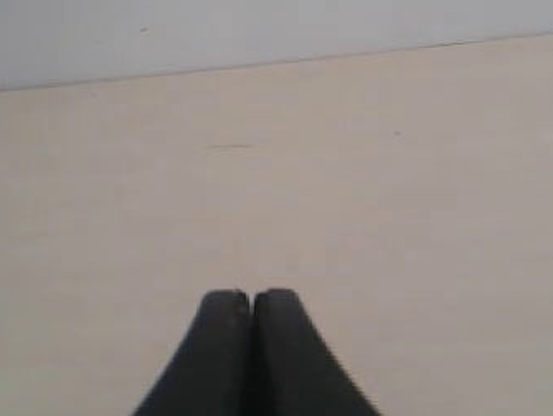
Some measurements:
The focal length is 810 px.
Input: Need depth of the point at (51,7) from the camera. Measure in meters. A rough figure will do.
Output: The camera is 0.68 meters from the point at (51,7).
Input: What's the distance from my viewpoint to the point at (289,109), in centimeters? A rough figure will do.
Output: Depth: 64 centimeters.
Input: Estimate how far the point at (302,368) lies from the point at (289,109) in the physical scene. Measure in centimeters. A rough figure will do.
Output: Just about 55 centimeters.
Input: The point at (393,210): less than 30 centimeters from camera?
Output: No
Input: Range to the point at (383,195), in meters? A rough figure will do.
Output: Roughly 0.53 meters.
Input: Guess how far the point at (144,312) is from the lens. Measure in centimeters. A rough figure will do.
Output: 45 centimeters from the camera.
